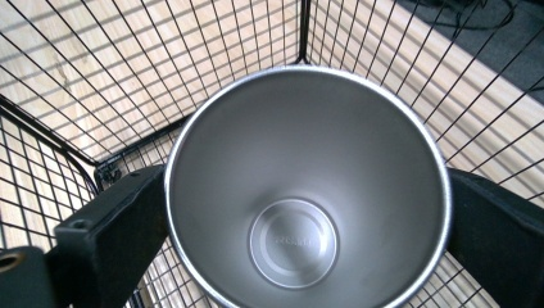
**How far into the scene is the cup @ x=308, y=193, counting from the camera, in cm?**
Roughly 11.1 cm.

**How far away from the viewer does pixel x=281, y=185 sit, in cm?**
11.1 cm, roughly.

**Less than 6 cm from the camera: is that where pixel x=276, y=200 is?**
Nope.

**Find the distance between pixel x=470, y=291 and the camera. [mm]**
Pixel x=470, y=291 sits about 171 mm away.

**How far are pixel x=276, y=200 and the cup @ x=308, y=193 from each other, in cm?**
Best guess: 1.3 cm.

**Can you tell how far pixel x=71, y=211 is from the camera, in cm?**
Pixel x=71, y=211 sits about 20.8 cm away.

